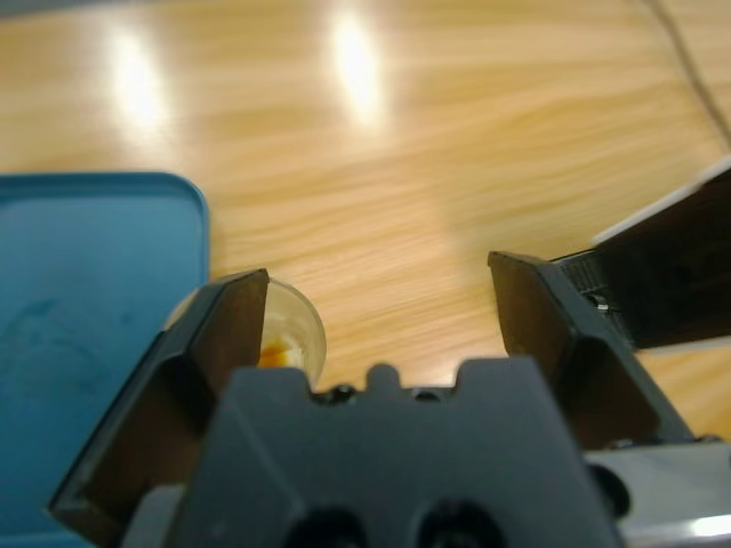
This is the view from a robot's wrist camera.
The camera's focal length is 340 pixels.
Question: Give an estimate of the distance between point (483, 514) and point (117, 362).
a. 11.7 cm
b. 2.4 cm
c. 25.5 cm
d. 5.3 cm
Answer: c

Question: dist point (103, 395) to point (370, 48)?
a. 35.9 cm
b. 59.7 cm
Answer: a

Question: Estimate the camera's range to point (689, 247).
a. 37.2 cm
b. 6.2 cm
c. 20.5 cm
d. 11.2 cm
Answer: c

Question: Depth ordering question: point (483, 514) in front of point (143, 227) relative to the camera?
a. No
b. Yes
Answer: b

